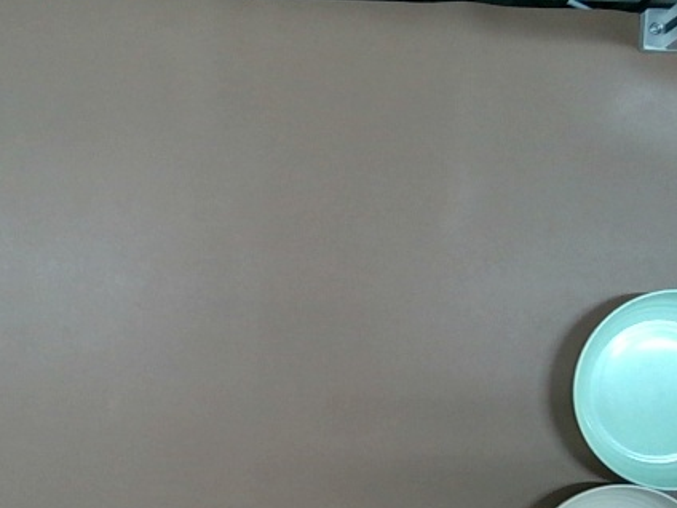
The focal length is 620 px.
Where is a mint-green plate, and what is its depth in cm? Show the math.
Pixel: (663, 387)
Edge pixels: (663, 291), (663, 488)
Size in pixels = 488 − 291 = 197 px
Physical size ≈ 19.5 cm
Distance = focal length × physical size / size in pixels = 620 × 19.5 / 197 = 61.4 cm
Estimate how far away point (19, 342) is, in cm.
62.3
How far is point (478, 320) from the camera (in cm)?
62.3
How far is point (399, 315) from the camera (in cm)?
62.4
